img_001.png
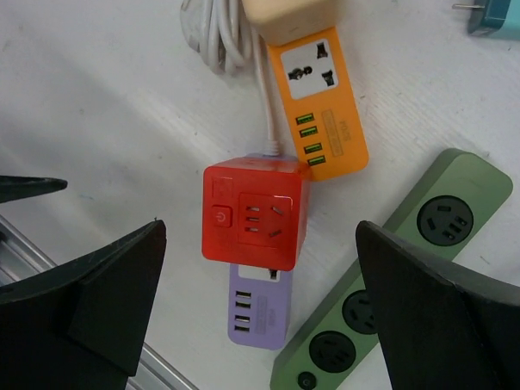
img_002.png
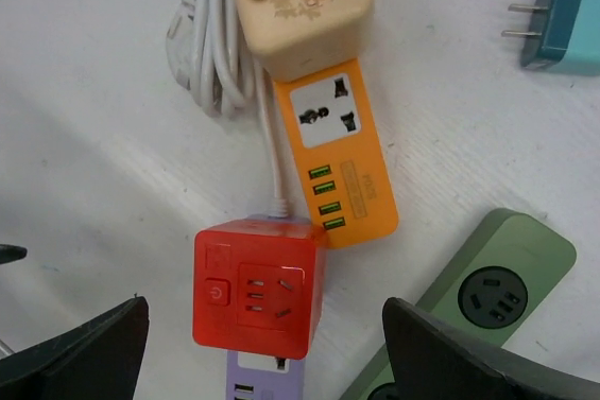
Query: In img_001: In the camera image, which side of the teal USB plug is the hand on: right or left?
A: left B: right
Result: A: left
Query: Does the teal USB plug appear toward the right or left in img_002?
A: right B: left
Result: A: right
